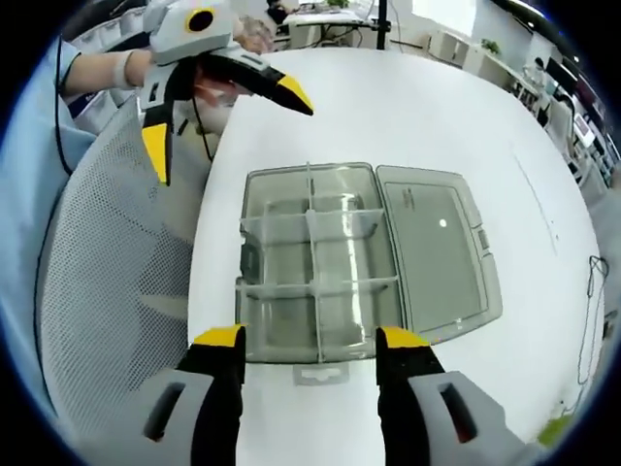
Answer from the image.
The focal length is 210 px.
Relative to the point at [284, 91], how far back does the point at [418, 148] sit?
The point at [418, 148] is farther from the camera than the point at [284, 91] by 8.9 cm.

Relative to the point at [251, 286], how far back does the point at [294, 335] sit?
The point at [294, 335] is farther from the camera than the point at [251, 286] by 2.5 cm.

Compute the depth of the point at [374, 217] in camera coordinates.
In this image, the depth of the point at [374, 217] is roughly 15.7 cm.

